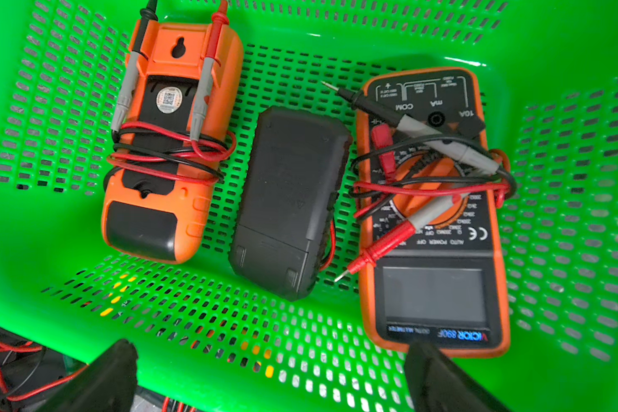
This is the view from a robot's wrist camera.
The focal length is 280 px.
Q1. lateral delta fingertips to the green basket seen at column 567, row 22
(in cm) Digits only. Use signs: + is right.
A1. 16.5

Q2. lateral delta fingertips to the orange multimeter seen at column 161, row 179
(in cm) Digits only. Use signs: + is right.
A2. -8.2

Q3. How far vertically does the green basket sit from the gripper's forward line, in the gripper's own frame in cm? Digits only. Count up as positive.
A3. 9.7

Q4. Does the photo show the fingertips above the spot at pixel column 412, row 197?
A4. no

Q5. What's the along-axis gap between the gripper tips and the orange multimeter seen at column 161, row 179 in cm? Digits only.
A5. 11.6

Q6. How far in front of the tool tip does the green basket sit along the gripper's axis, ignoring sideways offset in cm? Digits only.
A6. 12.4

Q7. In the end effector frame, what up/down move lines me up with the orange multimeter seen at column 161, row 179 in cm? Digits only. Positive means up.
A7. 0.7

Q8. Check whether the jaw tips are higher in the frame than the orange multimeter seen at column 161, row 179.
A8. no

